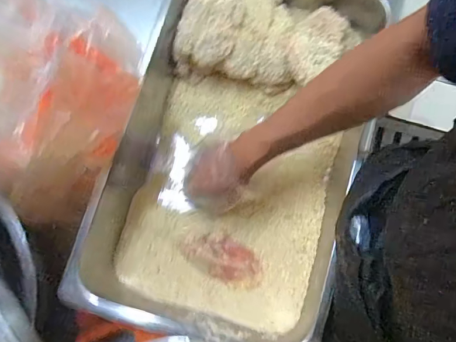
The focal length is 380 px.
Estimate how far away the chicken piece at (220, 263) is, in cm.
55.3
